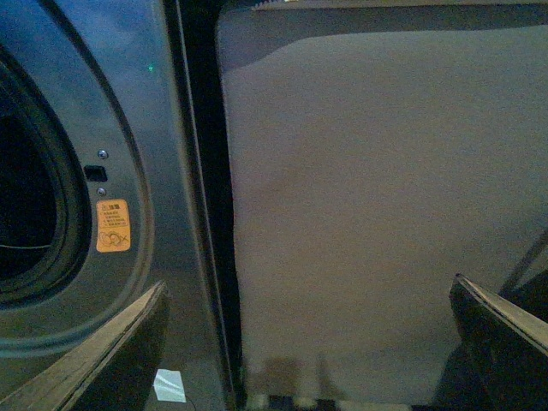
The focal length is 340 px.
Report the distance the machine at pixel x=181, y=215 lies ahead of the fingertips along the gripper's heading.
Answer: Along the gripper's pointing direction, the machine at pixel x=181, y=215 lies ahead of the fingertips by 19.6 centimetres.
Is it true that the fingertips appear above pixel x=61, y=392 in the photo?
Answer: Yes.
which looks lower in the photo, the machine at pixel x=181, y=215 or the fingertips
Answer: In the photo, the fingertips appear lower than the machine at pixel x=181, y=215.
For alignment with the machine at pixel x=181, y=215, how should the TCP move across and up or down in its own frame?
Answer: To center the machine at pixel x=181, y=215 on the tool axis, the gripper moves 9.5 centimetres to the left and 9.4 centimetres down.
